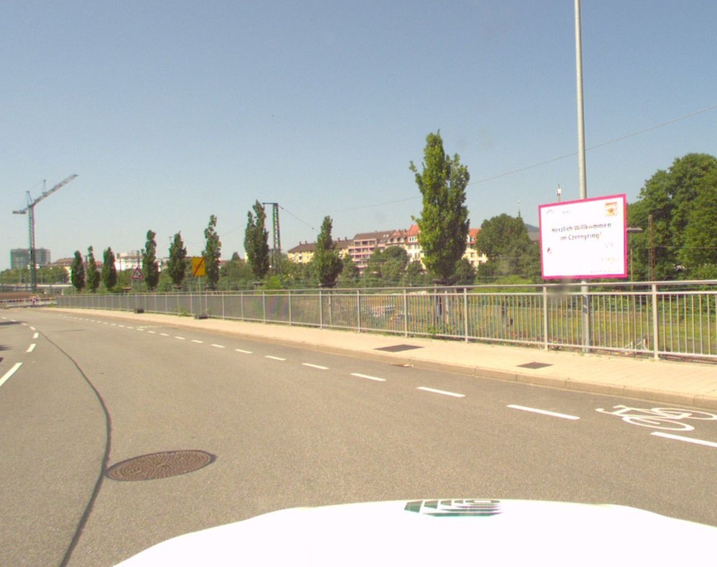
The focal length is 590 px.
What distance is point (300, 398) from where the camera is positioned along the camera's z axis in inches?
328

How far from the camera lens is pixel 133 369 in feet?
40.9

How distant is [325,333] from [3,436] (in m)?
11.0

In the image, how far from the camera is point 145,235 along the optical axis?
46.7m

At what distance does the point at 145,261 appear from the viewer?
46.5 metres

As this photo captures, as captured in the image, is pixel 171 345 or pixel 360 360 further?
pixel 171 345

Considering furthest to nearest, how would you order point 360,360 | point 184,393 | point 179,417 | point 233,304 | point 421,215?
1. point 233,304
2. point 421,215
3. point 360,360
4. point 184,393
5. point 179,417

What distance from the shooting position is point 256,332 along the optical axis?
2007 cm

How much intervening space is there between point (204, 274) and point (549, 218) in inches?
841

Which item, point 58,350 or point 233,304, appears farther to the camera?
point 233,304

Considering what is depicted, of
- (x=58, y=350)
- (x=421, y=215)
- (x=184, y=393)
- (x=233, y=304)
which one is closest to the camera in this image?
(x=184, y=393)

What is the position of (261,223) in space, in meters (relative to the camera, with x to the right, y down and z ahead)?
(-4.29, -2.77, 28.30)

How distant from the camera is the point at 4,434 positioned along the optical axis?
7.31 meters

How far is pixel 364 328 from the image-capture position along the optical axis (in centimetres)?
1776

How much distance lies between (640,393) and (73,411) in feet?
24.6

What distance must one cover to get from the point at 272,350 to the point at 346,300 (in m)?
3.96

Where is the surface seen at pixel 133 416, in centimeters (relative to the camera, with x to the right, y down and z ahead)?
(-270, 162, 778)

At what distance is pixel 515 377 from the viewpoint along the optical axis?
919 centimetres

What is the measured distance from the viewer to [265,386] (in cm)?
956

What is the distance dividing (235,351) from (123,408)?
685 centimetres

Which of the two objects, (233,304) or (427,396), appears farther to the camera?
(233,304)

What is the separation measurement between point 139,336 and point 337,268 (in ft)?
23.6

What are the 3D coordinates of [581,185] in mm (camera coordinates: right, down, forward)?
(4363, -1879, 10851)
